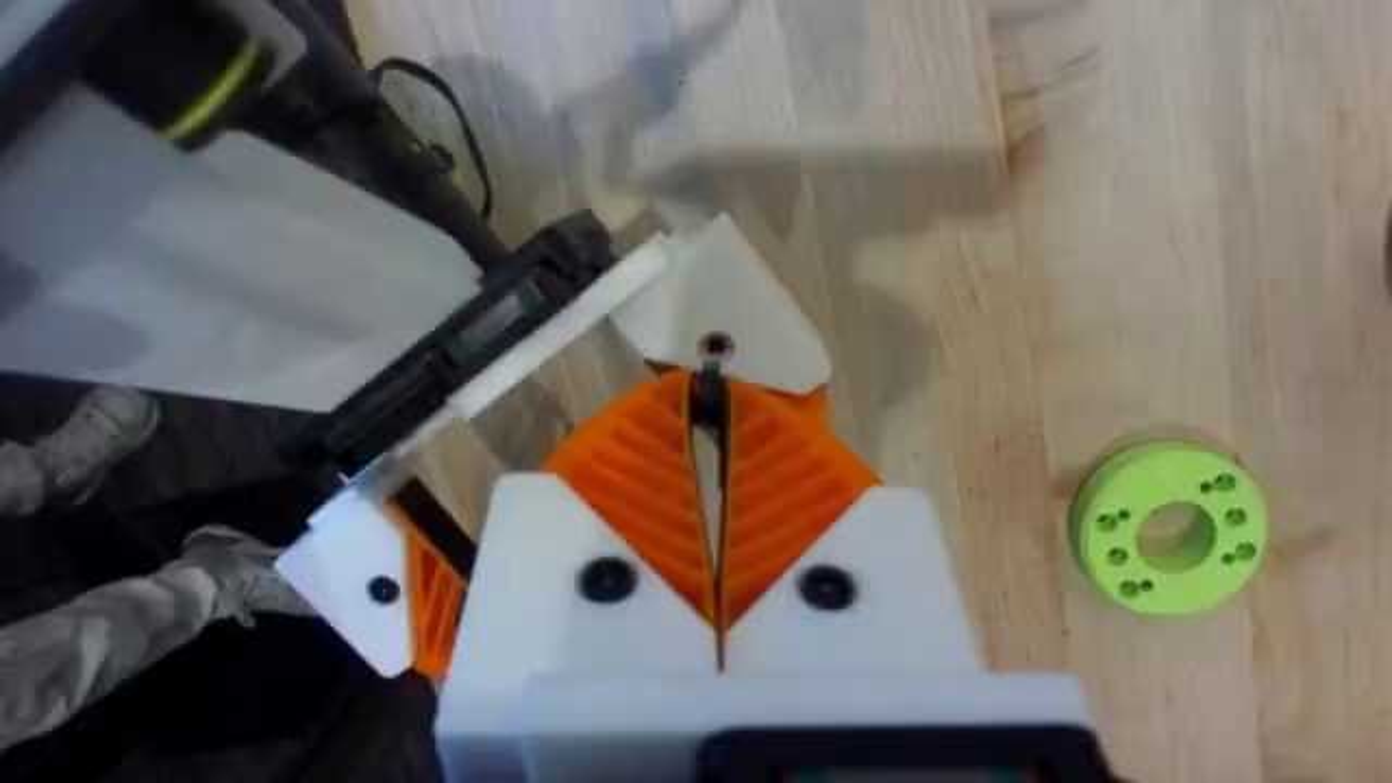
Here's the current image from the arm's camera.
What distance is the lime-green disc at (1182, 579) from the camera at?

Around 39.2 centimetres

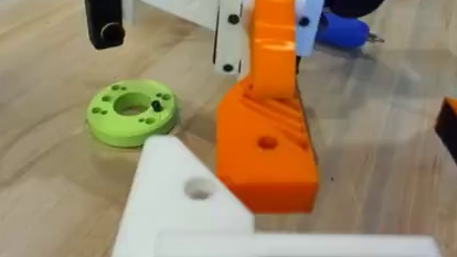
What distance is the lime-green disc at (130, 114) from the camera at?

Around 42.2 centimetres

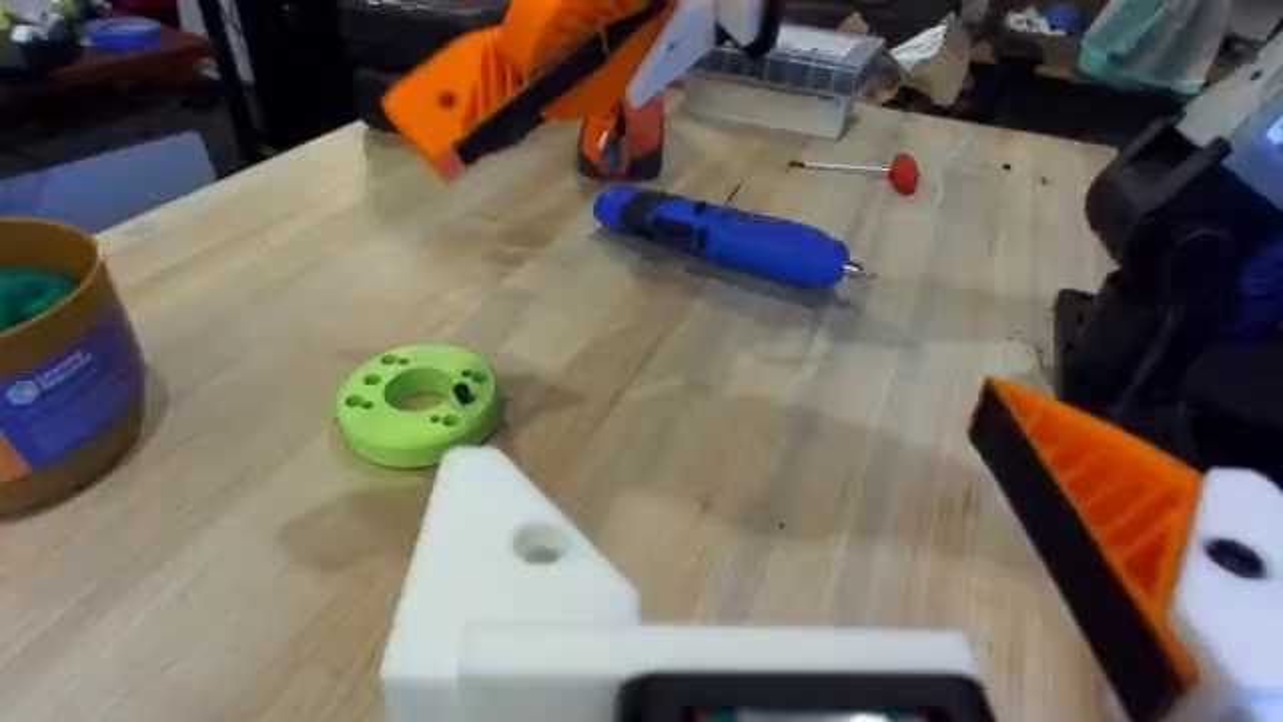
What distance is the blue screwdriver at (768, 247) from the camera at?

Around 53.2 centimetres

